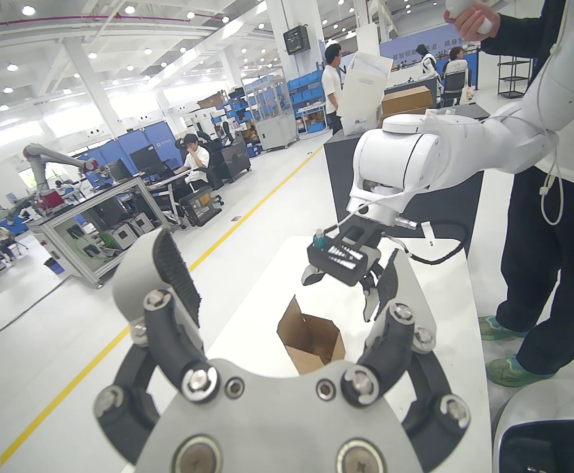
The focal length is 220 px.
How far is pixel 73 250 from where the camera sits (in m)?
2.290

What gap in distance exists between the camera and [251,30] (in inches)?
224.25

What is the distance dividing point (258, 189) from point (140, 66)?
536.5 centimetres

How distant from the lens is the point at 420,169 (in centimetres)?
25.5

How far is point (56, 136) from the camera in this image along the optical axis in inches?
168.36

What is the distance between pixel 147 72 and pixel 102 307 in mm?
7065

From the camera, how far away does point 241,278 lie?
6.117 ft

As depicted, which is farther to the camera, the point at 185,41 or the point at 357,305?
the point at 185,41

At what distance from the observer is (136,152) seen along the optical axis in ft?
8.992

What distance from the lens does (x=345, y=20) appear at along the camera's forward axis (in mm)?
5520

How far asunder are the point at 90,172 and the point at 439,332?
4.208m

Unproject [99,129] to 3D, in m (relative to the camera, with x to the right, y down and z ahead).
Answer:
(-4.135, -2.526, 4.636)

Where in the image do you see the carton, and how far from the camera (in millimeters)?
(313, 343), 489 millimeters

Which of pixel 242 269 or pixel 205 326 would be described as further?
pixel 242 269

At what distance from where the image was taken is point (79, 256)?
91.95 inches

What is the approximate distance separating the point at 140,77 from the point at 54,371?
744.1 cm

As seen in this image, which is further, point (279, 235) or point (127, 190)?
point (127, 190)

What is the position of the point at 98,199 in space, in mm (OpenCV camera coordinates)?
(-2198, -476, 2489)
